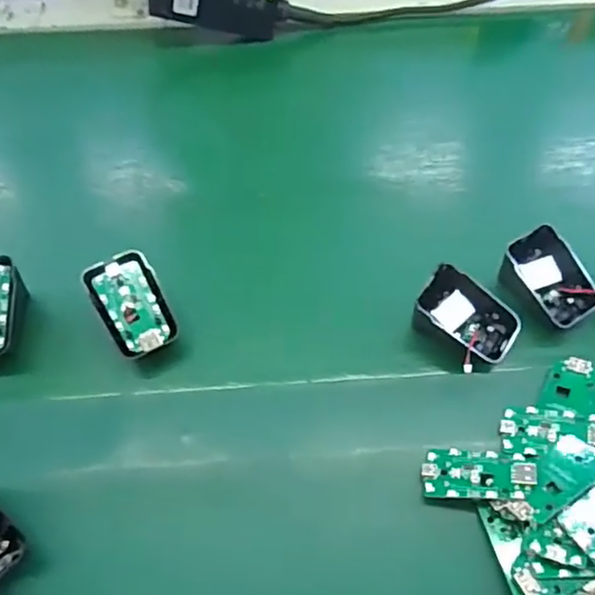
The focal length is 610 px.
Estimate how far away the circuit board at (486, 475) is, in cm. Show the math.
Opposite edges: (420, 473), (537, 476)
Actual size ~ 7.0 cm
Size in pixels = sqrt((537 - 420)**2 + (476 - 473)**2) = 117 px
Distance from the camera = focal length * actual size / size in pixels = 610 * 7.0 / 117 = 36.5 cm
